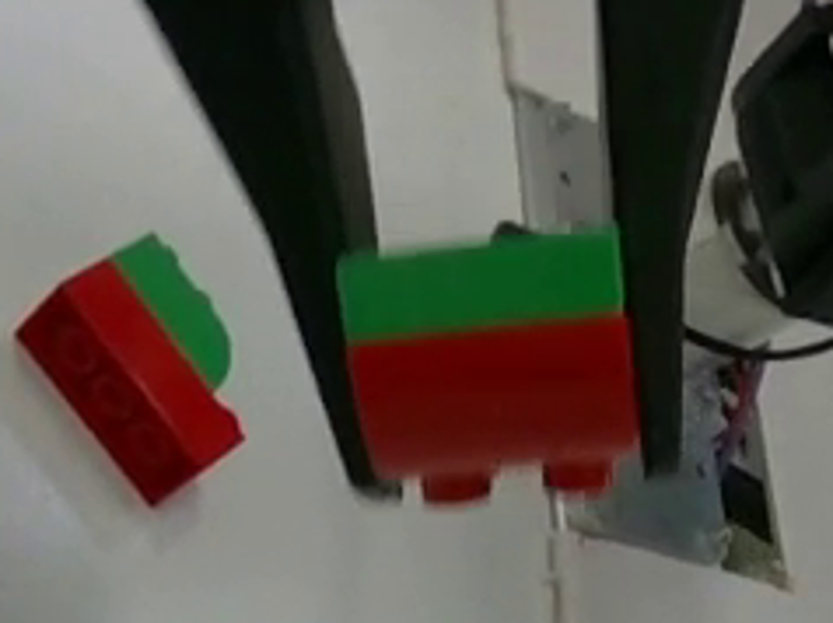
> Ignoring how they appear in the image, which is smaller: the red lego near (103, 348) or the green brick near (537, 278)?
green brick
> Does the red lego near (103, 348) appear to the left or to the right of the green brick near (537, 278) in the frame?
left
